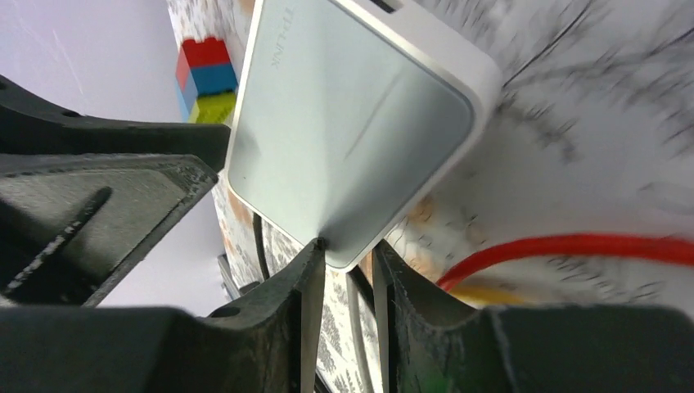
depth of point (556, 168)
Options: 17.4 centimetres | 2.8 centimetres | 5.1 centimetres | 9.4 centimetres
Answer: 9.4 centimetres
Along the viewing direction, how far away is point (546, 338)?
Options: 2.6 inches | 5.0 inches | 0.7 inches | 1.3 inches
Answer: 1.3 inches
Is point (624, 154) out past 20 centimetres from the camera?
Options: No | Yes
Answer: No
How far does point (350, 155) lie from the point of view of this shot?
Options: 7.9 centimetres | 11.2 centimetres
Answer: 11.2 centimetres
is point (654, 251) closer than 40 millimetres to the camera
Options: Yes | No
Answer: No
